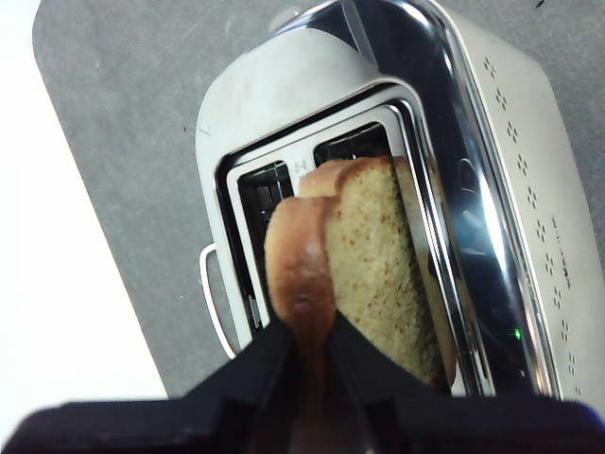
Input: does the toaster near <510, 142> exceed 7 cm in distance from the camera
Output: yes
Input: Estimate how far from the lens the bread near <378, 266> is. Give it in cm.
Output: 15.3 cm
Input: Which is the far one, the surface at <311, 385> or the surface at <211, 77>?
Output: the surface at <211, 77>
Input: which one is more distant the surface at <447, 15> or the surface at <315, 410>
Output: the surface at <447, 15>
